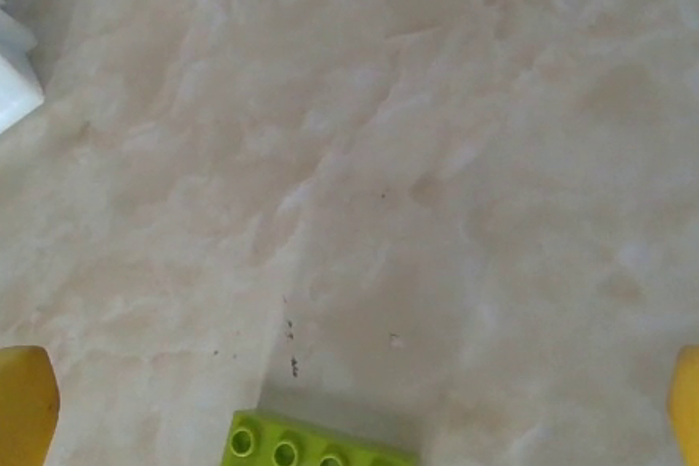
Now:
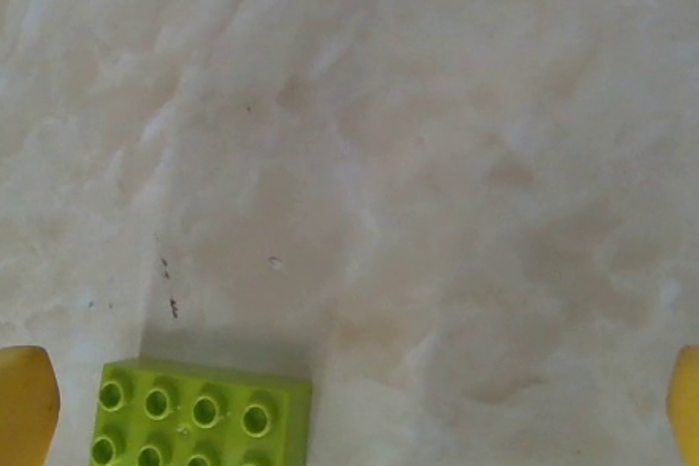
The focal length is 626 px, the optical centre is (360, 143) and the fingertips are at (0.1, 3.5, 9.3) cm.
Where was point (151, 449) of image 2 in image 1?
out of view
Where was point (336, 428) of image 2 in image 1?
out of view
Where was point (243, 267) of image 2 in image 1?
[363, 339]
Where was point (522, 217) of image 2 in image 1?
[629, 331]
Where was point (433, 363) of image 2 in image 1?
[536, 455]
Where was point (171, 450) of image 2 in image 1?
out of view
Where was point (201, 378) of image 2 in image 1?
[323, 437]
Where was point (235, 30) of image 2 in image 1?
[376, 124]
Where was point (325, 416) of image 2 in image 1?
out of view
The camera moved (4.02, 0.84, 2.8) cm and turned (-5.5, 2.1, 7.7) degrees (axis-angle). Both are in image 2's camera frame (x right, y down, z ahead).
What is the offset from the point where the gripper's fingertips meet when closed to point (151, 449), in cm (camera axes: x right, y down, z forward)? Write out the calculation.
In image 1: out of view, so can't triangulate
Depth ≈ 18.3 cm
Right of the camera ≈ -6.2 cm
Down from the camera ≈ 9.1 cm
Offset = (right, down, depth) - fingertips = (-6.2, 9.1, 18.3) - (0.1, 3.5, 9.3) = (-6.3, 5.6, 9.0) cm
If I closed now, would that point be between the fingertips? no
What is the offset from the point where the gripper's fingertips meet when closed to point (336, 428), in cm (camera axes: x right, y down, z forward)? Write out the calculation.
In image 1: out of view, so can't triangulate
Depth ≈ 19.1 cm
Right of the camera = (x - centre x) * depth / focal length = (336 - 360) * 19.1 / 626 = -0.7 cm
Down from the camera = (y - centre y) * depth / focal length = (428 - 143) * 19.1 / 626 = 8.7 cm
Offset = (right, down, depth) - fingertips = (-0.7, 8.7, 19.1) - (0.1, 3.5, 9.3) = (-0.8, 5.2, 9.8) cm
If I closed now, would that point be between the fingertips? no
